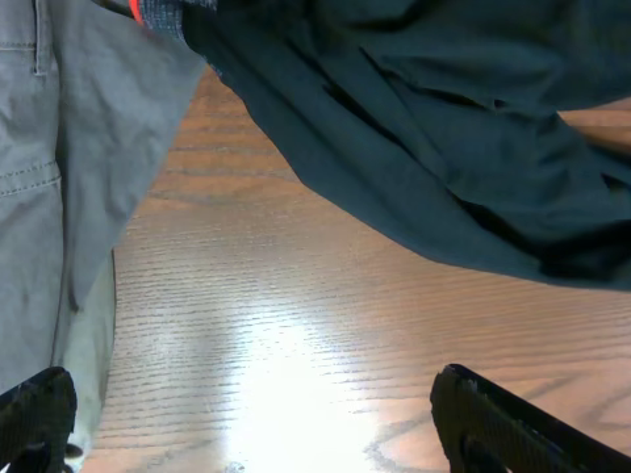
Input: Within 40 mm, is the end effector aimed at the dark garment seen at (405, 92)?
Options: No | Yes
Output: No
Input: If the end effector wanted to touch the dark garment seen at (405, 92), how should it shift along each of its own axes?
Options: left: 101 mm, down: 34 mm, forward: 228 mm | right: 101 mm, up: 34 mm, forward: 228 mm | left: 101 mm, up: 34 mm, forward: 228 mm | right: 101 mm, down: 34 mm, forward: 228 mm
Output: right: 101 mm, up: 34 mm, forward: 228 mm
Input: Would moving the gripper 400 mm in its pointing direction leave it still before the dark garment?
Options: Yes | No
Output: No
